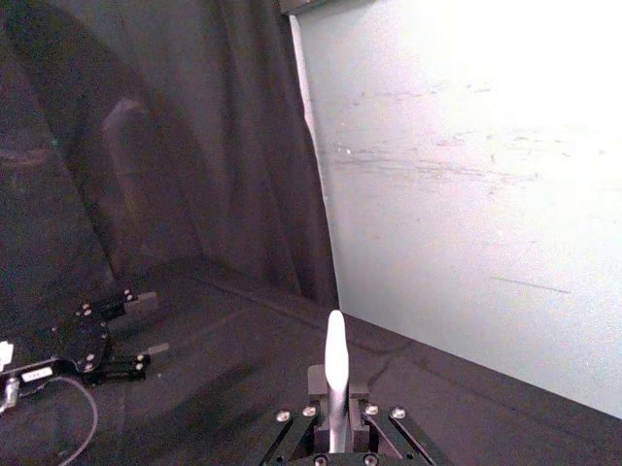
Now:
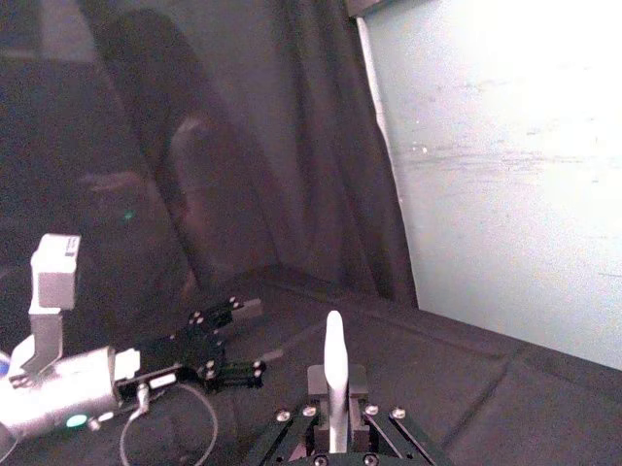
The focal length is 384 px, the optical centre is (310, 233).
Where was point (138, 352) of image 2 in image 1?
[11, 345]
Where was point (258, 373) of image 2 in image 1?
[139, 366]
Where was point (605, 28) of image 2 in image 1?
[501, 57]
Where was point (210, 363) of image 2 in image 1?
[90, 356]
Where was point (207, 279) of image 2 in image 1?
[123, 267]
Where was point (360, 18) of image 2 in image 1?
[292, 16]
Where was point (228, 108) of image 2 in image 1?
[152, 92]
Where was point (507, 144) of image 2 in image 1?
[420, 153]
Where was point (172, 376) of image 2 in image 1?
[48, 369]
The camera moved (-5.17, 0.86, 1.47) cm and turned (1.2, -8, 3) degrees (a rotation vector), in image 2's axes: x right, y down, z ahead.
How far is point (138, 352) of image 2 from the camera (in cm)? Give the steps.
In image 1: (11, 345)
Lens distortion: small
Corrected for the turn = (11, 345) rotated by (-1.2, 8, -3) degrees = (93, 356)
Disparity in x = 93 - 138 = -45 px
Pixels from centre = 93 - 310 = -217 px
Depth = (focal length * move right - pixels from centre * move ahead) / disparity = (384 * (-5.17) - (-217) * 1.47) / (-45) = (-1985.28 - (-318.99)) / (-45) = -1666.29 / (-45) = 37.0 cm
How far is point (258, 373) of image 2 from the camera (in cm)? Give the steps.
In image 1: (139, 366)
Lens distortion: small
Corrected for the turn = (139, 366) rotated by (-1.2, 8, -3) degrees = (206, 375)
Disparity in x = 206 - 258 = -52 px
Pixels from centre = 206 - 310 = -104 px
Depth = (focal length * move right - pixels from centre * move ahead) / disparity = (384 * (-5.17) - (-104) * 1.47) / (-52) = (-1985.28 - (-152.88)) / (-52) = -1832.4 / (-52) = 35.2 cm
